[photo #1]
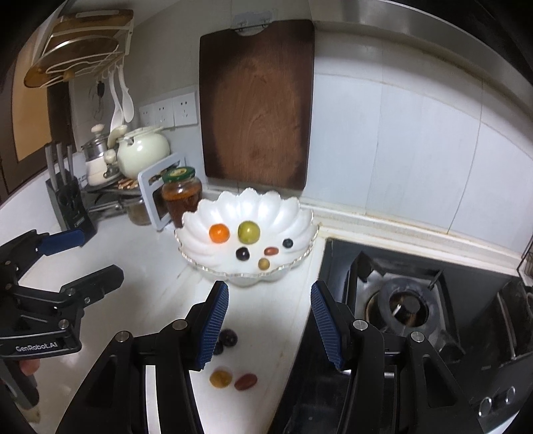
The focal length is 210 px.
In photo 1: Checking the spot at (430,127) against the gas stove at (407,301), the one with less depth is the gas stove at (407,301).
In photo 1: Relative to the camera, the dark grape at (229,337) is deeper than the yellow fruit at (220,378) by 50 mm.
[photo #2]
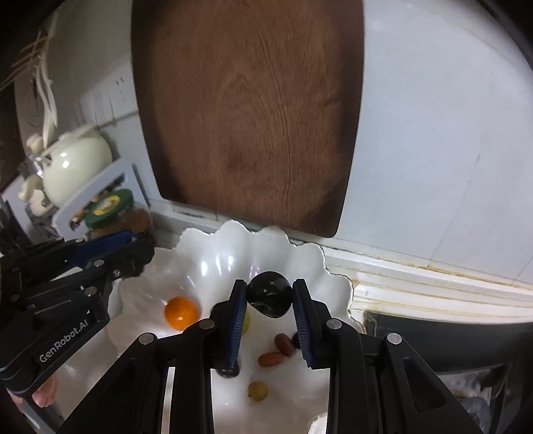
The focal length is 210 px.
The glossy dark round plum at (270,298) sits 113 mm from the camera.
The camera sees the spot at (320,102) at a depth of 139 mm.
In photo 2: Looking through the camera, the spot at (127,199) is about 217 mm away.
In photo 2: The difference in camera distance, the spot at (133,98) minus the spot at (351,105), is 82 mm.
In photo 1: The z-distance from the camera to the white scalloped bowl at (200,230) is 445 mm.
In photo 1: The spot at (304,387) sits 206 mm from the camera.
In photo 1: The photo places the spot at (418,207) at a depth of 400 mm.
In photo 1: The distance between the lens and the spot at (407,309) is 240 mm.
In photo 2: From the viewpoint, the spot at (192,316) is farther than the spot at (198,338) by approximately 154 mm.
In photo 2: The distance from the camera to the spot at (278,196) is 215 mm.
